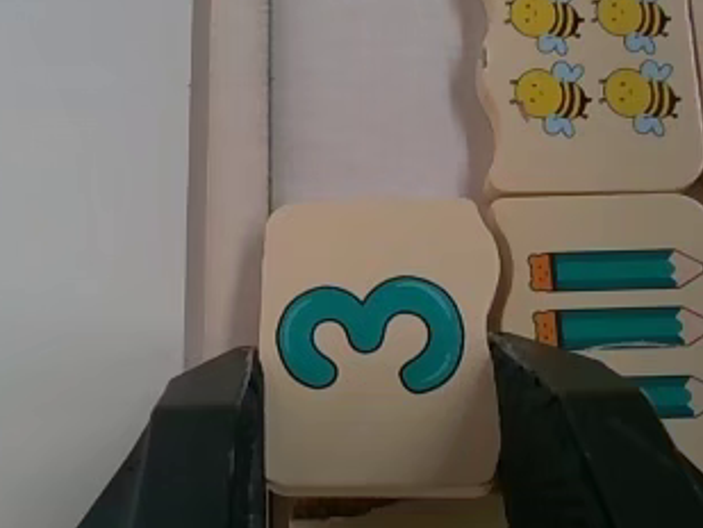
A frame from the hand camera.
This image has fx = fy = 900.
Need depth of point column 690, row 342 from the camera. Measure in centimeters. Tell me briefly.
Close to 11.0 cm.
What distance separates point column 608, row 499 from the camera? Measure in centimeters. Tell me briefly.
Maybe 7.0 cm.
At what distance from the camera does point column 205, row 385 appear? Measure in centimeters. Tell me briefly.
8.9 cm, roughly.
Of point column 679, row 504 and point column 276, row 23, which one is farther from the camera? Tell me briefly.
The farther one is point column 276, row 23.
